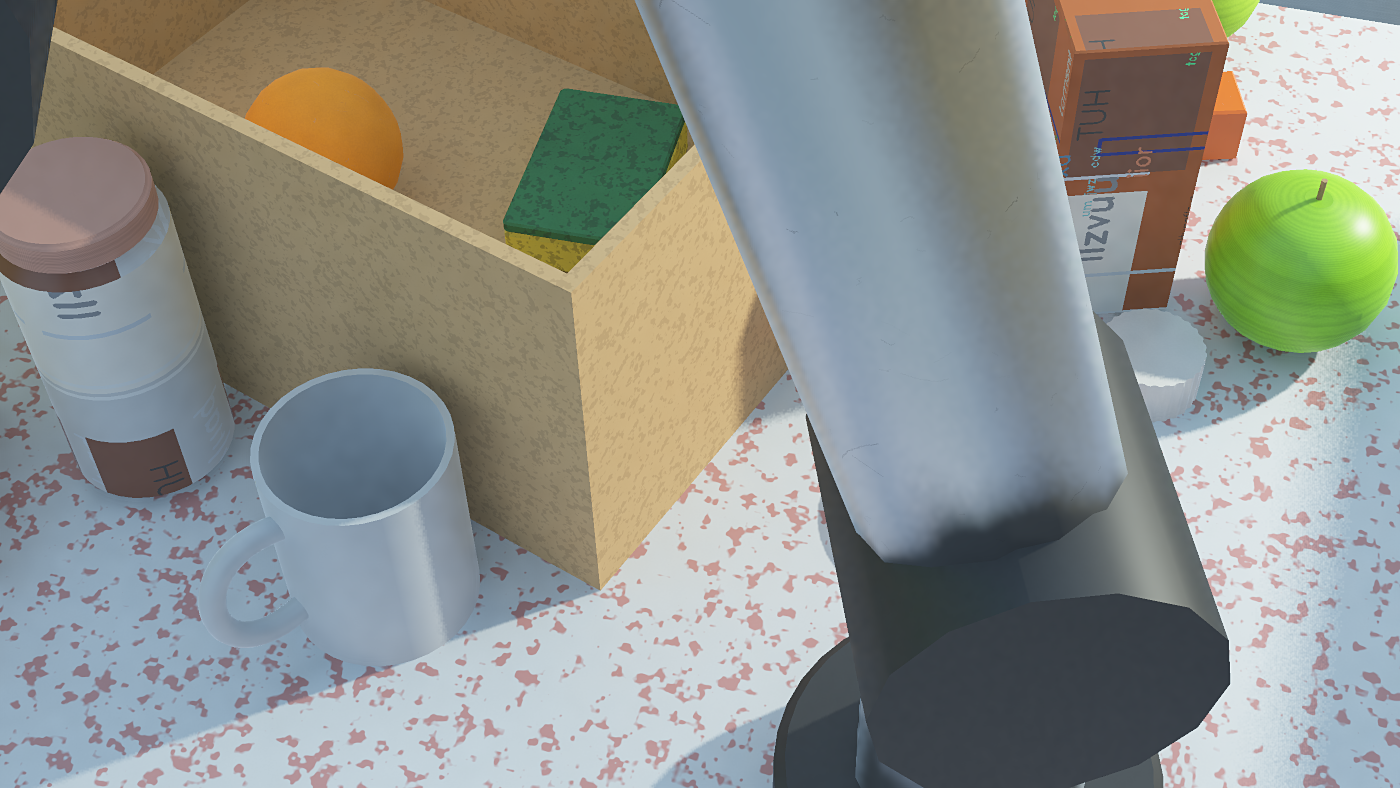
Question: Estimate how far the box at (1129,131) lies from the cap at (1163,359) in the physical scene. Report lengths in inches.
Answer: 3.9

Question: Estimate how far the mug at (360,565) lies from the spot at pixel (367,54) in the physical scene. Report lengths in inches.
Answer: 14.7

Question: Estimate how far the spot at pixel (1176,170) lies from the sponge at (590,172) in the physical scene. Report lengths in inches.
Answer: 10.3

Question: Estimate how far the spot at pixel (980,533) lies from the spot at pixel (1095,279) in the physical scene. Report lengths in inches.
Answer: 14.3

Question: Estimate how far the spot at pixel (634,196) lies from the spot at pixel (841,485) in the physical scene. Report lengths in inches.
Answer: 14.5

Question: Is the distance from the camera to the cap at (1163,359) smaller than the distance from the camera to the spot at pixel (367,54)? True or false?
Answer: True

Question: From where the camera stands, is the mug at (360,565) or the sponge at (590,172) closer?
Answer: mug

